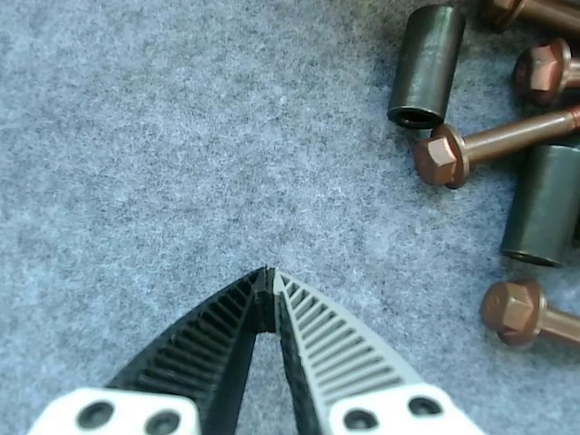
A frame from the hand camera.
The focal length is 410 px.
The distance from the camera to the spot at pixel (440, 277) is 12.3 centimetres.
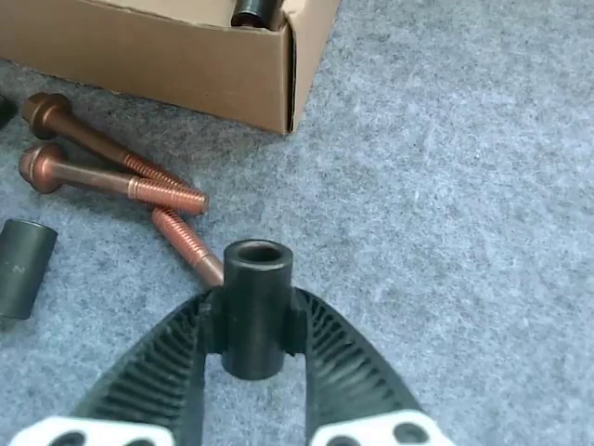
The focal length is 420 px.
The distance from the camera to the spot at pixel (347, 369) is 8.8 centimetres.
